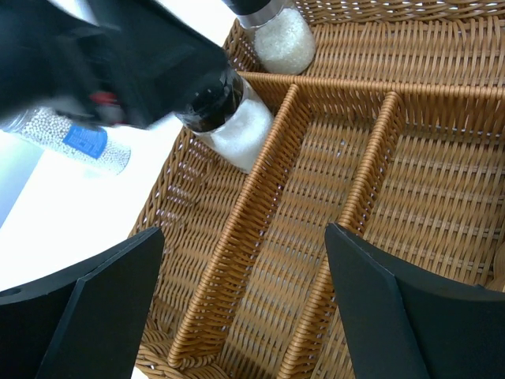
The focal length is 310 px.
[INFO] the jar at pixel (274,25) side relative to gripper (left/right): right
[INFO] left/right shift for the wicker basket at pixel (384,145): 10.3 cm to the right
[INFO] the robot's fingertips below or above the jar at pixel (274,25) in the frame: below
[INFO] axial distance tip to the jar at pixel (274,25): 21.9 cm
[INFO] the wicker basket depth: 23.0 cm
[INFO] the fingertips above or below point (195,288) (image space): above
